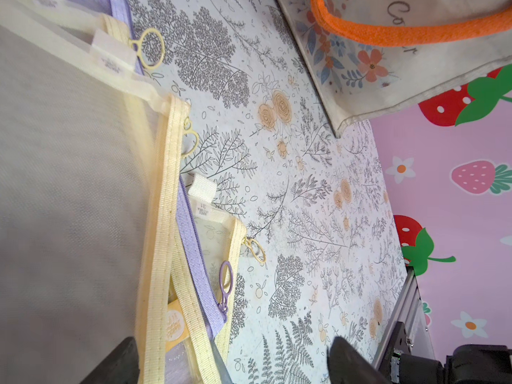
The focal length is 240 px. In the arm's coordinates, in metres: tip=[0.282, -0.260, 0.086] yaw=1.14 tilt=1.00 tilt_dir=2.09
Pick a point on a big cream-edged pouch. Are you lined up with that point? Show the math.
Big cream-edged pouch: pixel (15, 174)
Going straight down, the gripper lands at: (172, 328)
Offset right in the image ≈ -0.080 m
Offset up in the image ≈ 0.070 m
Image right, in the arm's axes = (cos(yaw), sin(yaw)) = (cos(1.14), sin(1.14)) = (0.418, 0.909)
Image up, in the arm's axes = (-sin(yaw), cos(yaw)) = (-0.909, 0.418)
Move = offset right · image right + offset up · image up = -0.080 · (0.418, 0.909) + 0.070 · (-0.909, 0.418) = (-0.097, -0.043) m
Goal = tip + move = (0.282, -0.260) + (-0.097, -0.043) = (0.185, -0.303) m
Length of the move = √((-0.097)² + (-0.043)²) = 0.106 m
Lined up (within 0.02 m)? 0.106 ≥ 0.02, so no
